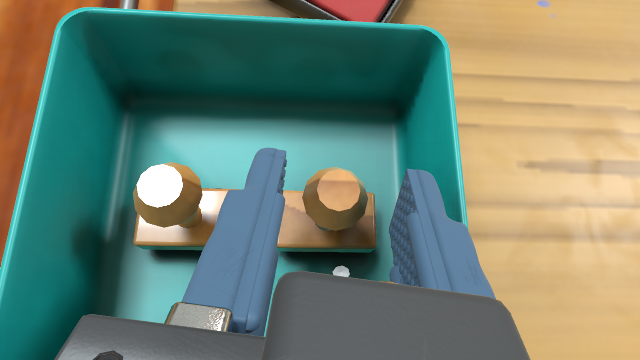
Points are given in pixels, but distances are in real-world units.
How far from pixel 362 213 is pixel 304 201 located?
0.90 inches

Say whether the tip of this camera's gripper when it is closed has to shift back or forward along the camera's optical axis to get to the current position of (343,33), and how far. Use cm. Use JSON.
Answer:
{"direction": "forward", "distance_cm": 2.5}

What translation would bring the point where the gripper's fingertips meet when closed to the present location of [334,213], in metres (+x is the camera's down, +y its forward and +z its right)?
(0.008, -0.003, -0.002)

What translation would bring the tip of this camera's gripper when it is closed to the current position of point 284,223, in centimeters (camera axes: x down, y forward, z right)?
(1.6, 4.1, -2.4)

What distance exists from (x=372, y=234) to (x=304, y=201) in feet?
0.17

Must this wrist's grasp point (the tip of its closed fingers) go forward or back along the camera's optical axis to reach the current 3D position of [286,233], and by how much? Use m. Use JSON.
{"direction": "forward", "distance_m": 0.040}

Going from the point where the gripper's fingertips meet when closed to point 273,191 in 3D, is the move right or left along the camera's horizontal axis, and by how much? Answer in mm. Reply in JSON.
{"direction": "left", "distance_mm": 21}

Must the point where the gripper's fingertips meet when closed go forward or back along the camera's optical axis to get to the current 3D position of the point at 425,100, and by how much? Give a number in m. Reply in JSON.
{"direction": "forward", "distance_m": 0.042}

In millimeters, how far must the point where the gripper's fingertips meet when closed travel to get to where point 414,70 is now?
85

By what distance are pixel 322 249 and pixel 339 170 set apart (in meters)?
0.06

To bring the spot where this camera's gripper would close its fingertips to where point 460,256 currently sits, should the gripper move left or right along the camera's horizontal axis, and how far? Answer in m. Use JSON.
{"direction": "right", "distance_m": 0.030}

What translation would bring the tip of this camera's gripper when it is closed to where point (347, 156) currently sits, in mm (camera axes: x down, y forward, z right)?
(-17, 74, 7)

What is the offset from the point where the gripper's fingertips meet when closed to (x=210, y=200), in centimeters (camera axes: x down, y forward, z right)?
(0.6, 4.2, -5.9)

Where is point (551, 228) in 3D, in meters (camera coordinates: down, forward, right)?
(0.027, 0.232, 0.127)

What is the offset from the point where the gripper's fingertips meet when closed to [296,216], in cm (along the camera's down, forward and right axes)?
(1.3, 4.2, -1.9)

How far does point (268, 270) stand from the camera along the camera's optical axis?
0.10m

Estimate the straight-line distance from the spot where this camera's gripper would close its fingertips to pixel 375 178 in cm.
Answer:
7.5

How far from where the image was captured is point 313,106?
0.24 meters

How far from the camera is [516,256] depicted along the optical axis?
0.23 meters

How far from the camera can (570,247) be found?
0.753 feet
